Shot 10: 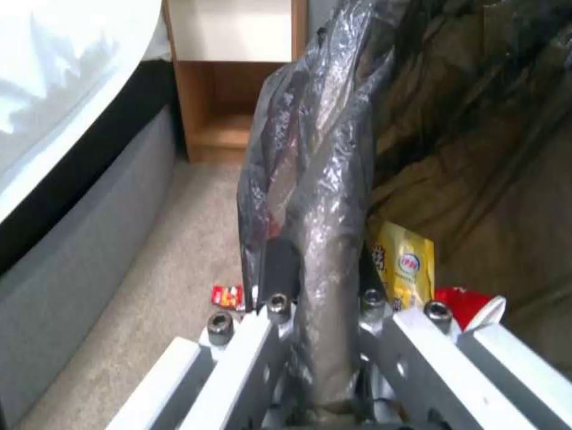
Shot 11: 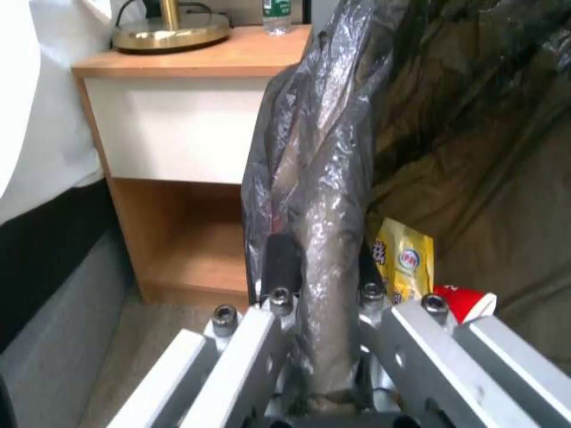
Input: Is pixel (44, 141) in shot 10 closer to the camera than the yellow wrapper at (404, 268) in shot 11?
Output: no
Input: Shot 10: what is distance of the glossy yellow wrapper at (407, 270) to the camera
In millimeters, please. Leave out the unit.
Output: 246
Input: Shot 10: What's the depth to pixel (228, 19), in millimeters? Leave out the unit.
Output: 840
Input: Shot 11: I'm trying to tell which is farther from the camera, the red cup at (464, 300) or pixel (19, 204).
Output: pixel (19, 204)
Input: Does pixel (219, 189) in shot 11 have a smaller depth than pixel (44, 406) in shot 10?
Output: no
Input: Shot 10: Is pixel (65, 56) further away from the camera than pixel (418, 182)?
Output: yes
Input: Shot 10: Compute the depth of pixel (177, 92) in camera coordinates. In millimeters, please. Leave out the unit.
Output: 954
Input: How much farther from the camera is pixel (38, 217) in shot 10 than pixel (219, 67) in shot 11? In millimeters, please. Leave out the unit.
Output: 74
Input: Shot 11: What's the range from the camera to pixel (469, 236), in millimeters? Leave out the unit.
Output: 244
